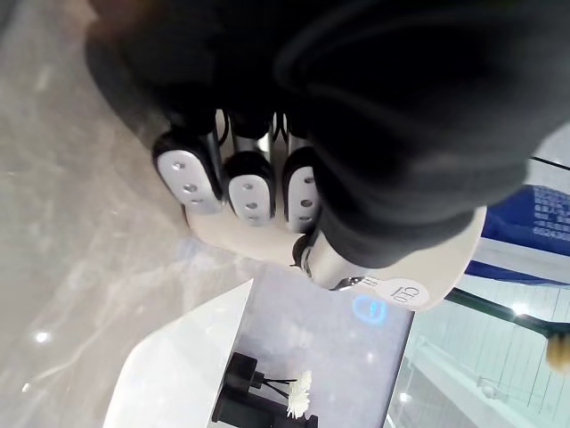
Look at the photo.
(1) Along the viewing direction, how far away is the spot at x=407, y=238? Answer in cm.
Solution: 7 centimeters or so.
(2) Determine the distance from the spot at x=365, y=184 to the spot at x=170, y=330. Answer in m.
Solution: I get 0.14 meters.
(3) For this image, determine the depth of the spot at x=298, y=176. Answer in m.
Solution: 0.09 meters, roughly.
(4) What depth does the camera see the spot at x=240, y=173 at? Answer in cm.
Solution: Depth: 9 centimeters.
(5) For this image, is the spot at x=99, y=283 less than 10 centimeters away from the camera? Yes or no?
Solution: Yes
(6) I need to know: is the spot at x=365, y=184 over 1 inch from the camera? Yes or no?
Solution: Yes
